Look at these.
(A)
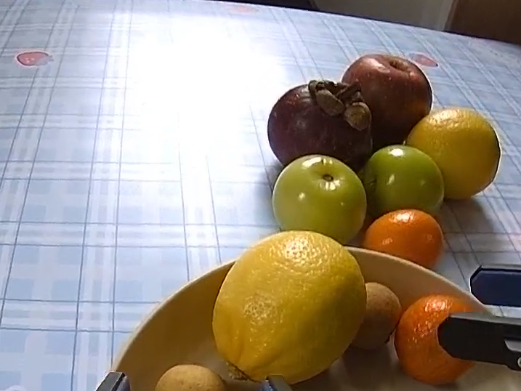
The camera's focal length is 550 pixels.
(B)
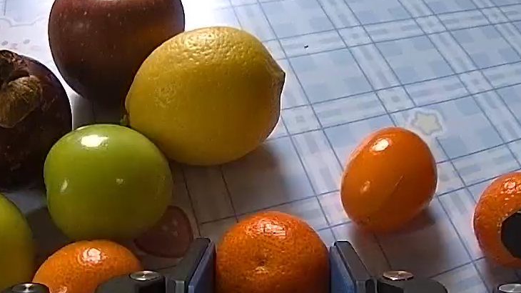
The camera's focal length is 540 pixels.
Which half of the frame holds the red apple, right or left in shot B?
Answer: left
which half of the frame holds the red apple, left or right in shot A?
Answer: right
